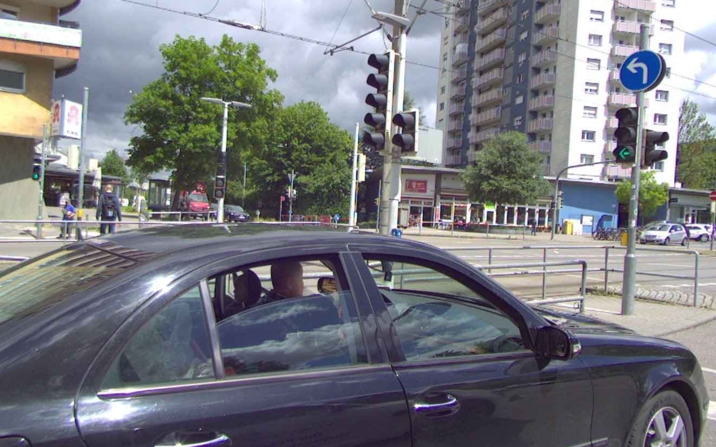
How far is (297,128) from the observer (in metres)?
62.5

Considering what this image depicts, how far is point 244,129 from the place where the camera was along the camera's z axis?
1354 inches

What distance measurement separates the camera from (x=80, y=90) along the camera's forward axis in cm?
1315

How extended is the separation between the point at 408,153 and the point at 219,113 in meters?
23.6

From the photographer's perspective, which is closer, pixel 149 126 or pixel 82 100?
pixel 82 100

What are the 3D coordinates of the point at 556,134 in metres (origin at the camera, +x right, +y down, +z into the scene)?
(24.05, -10.47, 68.38)

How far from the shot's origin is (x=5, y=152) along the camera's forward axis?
22.2 metres

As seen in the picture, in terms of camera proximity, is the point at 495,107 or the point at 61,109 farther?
the point at 495,107

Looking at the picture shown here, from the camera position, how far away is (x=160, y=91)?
1110 inches

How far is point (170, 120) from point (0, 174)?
905cm

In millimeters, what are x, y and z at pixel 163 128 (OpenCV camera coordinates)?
(-10628, -4964, 28101)

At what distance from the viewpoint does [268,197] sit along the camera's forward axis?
71329mm

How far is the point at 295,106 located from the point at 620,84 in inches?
2289

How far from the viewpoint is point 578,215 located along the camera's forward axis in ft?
188

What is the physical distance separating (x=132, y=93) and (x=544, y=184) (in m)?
37.8

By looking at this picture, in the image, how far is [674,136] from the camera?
8531cm

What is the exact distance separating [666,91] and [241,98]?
59064 millimetres

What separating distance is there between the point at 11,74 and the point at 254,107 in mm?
13398

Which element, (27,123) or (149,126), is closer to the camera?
(27,123)

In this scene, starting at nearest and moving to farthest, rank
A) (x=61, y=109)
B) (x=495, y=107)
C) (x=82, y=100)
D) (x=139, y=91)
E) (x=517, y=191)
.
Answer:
1. (x=82, y=100)
2. (x=61, y=109)
3. (x=139, y=91)
4. (x=517, y=191)
5. (x=495, y=107)

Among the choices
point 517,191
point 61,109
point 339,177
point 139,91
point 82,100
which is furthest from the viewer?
point 339,177

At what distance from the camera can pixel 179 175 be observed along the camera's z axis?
3043 centimetres

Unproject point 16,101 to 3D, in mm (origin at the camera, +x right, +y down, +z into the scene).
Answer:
(-14543, -5008, 21245)
